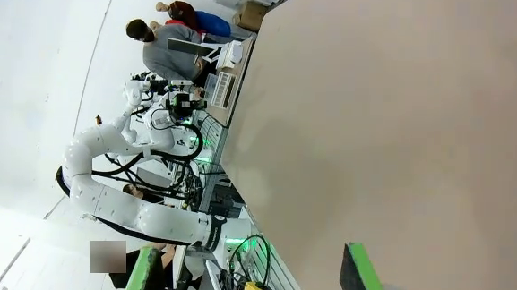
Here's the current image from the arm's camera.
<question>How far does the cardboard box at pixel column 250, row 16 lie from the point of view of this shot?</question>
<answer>About 396.4 cm.</answer>
